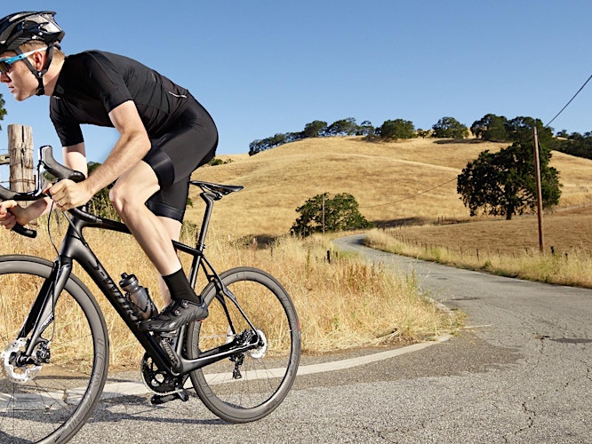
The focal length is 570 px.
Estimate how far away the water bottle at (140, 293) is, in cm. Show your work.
Endpoints: (123, 273), (152, 317)
True size ≈ 24.8 cm
Size in pixels = √((152 - 123)² + (317 - 273)²) = 53 px
Depth = focal length · true size / size in pixels = 570 · 24.8 / 53 = 266.7 cm
